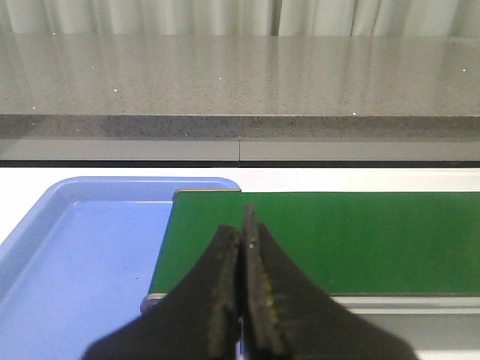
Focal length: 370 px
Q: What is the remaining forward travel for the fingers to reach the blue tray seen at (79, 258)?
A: approximately 26.5 cm
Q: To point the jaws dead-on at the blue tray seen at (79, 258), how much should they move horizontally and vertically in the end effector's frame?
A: left 18.0 cm, down 17.6 cm
